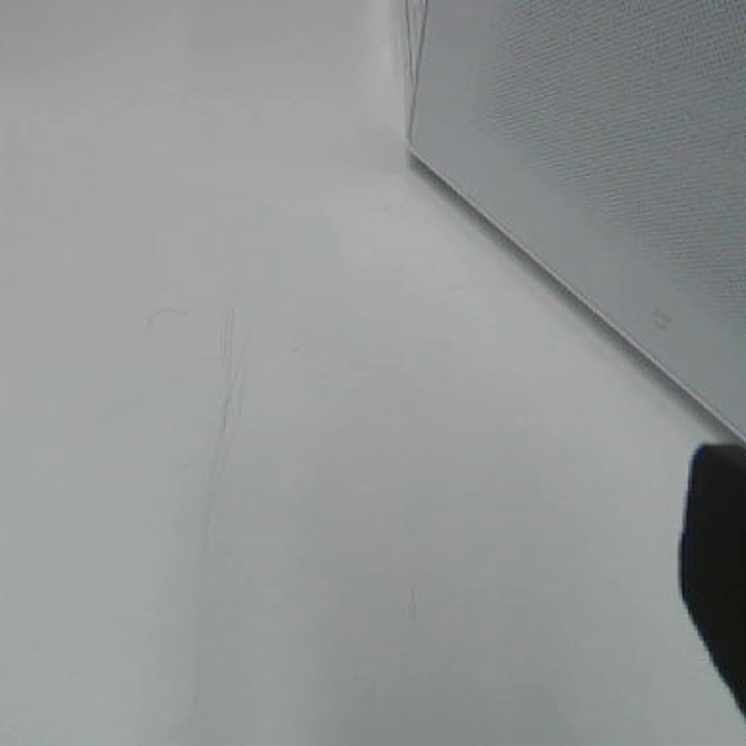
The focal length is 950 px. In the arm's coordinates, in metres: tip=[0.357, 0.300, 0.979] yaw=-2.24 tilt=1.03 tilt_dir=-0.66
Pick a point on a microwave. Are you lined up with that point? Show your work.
Microwave: at (669, 74)
Where the gripper would land if lowered straight down: below the image
Offset right in the image ≈ 0.140 m
Offset up in the image ≈ 0.243 m
Image right, in the arm's axes = (cos(yaw), sin(yaw)) = (cos(-2.24), sin(-2.24)) = (-0.620, -0.784)
Image up, in the arm's axes = (-sin(yaw), cos(yaw)) = (0.784, -0.620)
Move = offset right × image right + offset up × image up = 0.140 × (-0.620, -0.784) + 0.243 × (0.784, -0.620) = (0.104, -0.260) m
Goal = tip + move = (0.357, 0.300) + (0.104, -0.260) = (0.461, 0.040) m
Length of the move = √(0.104² + (-0.260)²) = 0.280 m
Lined up (within 0.02 m)? 0.280 ≥ 0.02, so no
